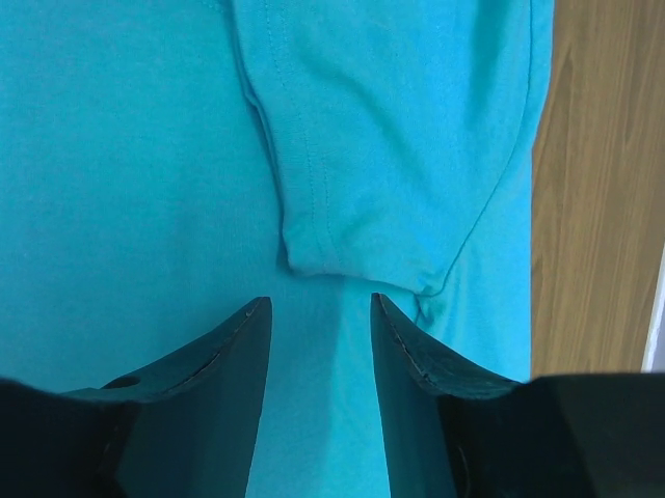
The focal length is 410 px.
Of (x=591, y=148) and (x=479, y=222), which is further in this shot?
(x=591, y=148)

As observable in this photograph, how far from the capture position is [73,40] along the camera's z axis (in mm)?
128

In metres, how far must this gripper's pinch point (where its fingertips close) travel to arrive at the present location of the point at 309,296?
0.022

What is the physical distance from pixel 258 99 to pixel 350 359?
0.115 meters

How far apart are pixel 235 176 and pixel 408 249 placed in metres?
0.084

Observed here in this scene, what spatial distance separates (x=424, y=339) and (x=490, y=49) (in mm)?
155

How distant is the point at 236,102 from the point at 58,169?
63 millimetres

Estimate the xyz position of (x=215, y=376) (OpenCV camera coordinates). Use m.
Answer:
(-0.023, 0.024, 0.079)

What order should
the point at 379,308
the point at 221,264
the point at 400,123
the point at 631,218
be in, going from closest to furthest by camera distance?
the point at 379,308 → the point at 221,264 → the point at 400,123 → the point at 631,218

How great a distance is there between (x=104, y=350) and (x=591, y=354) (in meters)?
0.291

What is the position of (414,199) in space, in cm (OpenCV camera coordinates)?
(3.6, -2.4, 18.7)

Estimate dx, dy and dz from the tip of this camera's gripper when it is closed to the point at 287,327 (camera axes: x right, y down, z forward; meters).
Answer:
(-0.014, 0.012, 0.019)

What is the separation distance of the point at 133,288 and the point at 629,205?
310mm

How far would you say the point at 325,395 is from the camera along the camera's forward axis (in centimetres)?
18.0

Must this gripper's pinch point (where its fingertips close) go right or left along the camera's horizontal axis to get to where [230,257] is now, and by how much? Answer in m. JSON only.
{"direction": "left", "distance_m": 0.033}

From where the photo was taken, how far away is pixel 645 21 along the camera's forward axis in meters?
0.270

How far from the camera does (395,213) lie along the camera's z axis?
0.182m

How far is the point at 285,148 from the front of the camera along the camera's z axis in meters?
0.154

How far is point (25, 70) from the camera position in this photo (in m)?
0.124

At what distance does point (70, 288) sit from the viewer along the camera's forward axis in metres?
0.134

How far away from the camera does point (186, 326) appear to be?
15.1 cm

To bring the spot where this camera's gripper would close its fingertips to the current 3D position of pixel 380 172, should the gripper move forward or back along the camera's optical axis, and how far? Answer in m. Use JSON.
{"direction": "forward", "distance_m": 0.026}

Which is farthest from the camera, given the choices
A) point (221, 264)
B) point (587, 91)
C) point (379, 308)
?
point (587, 91)

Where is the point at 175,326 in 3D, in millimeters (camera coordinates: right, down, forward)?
(-58, 27, 149)

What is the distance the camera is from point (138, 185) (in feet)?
0.456

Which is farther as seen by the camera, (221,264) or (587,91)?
(587,91)
